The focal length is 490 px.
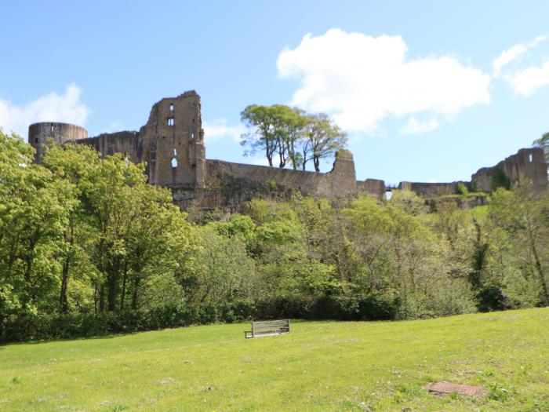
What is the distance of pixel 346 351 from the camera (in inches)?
530

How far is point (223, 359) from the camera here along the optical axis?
44.6 feet

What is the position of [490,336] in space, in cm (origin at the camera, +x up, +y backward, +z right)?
(-372, -1402, 618)

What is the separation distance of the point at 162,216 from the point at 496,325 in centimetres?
1710

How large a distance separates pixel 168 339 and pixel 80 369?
343 inches

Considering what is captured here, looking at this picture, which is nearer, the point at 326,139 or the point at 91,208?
the point at 91,208

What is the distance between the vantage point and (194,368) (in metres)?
12.4

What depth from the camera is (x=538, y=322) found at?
15.8 metres

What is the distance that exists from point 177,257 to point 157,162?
29882mm

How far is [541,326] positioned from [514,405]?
812 centimetres

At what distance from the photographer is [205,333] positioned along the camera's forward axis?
2302 centimetres

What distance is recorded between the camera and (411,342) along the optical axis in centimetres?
1421

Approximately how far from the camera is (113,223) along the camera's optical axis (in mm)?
26281

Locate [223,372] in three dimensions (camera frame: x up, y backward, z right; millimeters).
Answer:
(-3968, -11703, -1207)

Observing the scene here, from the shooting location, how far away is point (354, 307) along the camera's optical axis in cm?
2727

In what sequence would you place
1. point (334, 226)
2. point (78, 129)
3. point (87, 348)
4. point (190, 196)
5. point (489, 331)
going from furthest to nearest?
point (78, 129)
point (190, 196)
point (334, 226)
point (87, 348)
point (489, 331)

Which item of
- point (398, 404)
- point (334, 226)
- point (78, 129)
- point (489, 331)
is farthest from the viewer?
point (78, 129)

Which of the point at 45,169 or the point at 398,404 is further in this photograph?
the point at 45,169

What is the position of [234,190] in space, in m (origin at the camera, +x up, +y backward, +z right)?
(1.68, -52.38, -4.23)

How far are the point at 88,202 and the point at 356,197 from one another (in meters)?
39.2

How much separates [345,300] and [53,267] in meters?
15.4

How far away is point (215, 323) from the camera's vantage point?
28.6 m

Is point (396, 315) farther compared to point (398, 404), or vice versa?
point (396, 315)
